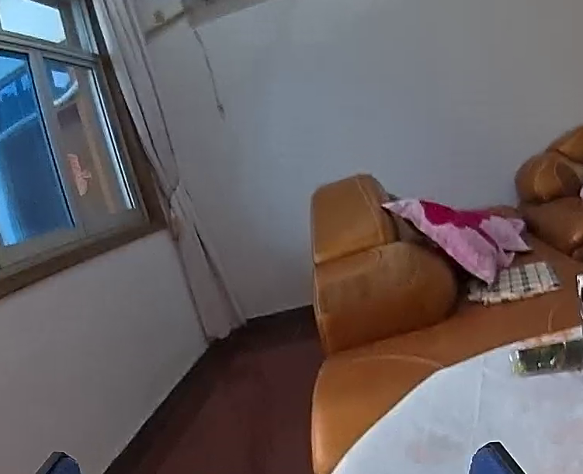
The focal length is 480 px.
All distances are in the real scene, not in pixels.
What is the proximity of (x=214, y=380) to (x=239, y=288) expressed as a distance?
0.651m

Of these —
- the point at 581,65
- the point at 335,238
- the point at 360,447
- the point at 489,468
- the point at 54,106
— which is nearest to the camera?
the point at 489,468

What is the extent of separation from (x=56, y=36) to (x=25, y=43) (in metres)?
0.573

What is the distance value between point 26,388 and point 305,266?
6.203 feet

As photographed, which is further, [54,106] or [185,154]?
[185,154]

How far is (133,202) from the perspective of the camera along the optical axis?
2.600 metres

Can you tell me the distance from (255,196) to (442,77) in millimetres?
1359

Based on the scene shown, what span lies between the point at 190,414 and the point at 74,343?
806mm

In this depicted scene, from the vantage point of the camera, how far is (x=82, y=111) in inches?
92.73

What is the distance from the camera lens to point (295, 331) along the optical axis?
300.2 centimetres

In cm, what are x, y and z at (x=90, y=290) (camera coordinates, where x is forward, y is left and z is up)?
(184.9, 82.7, -20.0)

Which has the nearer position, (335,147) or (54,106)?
(54,106)

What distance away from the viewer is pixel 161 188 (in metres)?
2.664

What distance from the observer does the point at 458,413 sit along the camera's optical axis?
50.2 cm

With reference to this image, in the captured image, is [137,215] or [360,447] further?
[137,215]

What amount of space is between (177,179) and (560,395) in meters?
2.563

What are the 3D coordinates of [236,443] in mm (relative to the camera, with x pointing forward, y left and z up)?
(1809, 222, -831)

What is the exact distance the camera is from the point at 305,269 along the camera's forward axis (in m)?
2.942

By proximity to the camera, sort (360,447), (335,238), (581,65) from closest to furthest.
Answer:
(360,447), (335,238), (581,65)

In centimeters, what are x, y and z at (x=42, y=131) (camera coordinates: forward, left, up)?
(192.4, 110.3, 51.3)

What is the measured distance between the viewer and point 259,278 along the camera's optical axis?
298.2cm

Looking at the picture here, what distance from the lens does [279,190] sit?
2.904m

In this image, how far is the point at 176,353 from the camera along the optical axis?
2.388 metres
